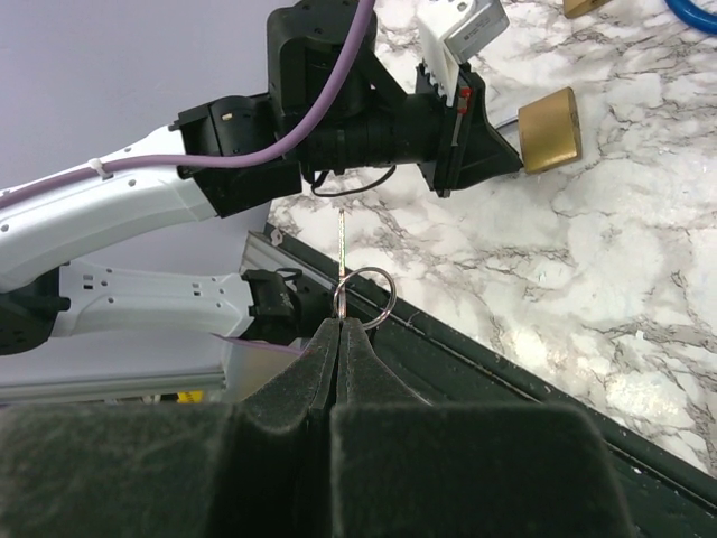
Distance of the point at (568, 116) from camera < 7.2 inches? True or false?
false
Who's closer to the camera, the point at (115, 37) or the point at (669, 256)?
the point at (669, 256)
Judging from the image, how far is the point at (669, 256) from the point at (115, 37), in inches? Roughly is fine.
28 inches
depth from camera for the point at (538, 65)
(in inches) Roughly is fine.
17 inches
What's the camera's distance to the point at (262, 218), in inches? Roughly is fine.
34 inches
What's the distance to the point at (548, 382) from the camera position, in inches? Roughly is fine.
16 inches
